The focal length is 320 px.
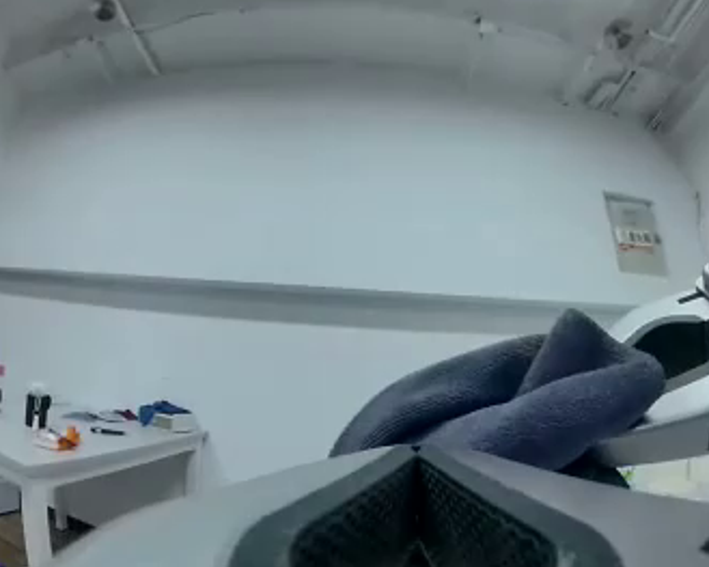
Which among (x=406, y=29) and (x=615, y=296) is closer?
(x=615, y=296)

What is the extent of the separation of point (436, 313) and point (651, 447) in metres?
1.538

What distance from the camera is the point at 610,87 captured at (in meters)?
1.705

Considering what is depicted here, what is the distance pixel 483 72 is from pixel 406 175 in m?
1.114

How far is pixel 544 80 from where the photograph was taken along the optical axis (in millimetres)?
1898

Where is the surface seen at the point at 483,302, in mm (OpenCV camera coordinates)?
(655, 99, 1564)

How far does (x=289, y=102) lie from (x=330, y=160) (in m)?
0.584

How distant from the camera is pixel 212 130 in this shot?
1.973 meters

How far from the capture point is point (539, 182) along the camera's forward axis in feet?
5.641

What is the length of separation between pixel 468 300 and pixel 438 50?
173.0 centimetres

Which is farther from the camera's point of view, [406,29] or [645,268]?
[406,29]

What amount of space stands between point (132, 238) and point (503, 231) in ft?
6.973

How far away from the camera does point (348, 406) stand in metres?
1.496

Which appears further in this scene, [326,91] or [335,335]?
[326,91]

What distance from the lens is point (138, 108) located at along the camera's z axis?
212.1 cm

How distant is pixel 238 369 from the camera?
1.583 metres

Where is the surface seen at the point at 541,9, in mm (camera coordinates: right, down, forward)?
(1089, -1737, 1454)

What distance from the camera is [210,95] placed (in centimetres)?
208.0

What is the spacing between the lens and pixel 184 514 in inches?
2.94

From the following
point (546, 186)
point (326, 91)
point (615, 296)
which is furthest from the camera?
point (326, 91)

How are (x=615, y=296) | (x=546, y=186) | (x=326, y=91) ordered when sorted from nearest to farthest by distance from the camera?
1. (x=615, y=296)
2. (x=546, y=186)
3. (x=326, y=91)

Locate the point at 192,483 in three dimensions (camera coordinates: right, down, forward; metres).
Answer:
(-0.823, 0.968, 1.411)

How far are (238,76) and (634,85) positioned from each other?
2.926m
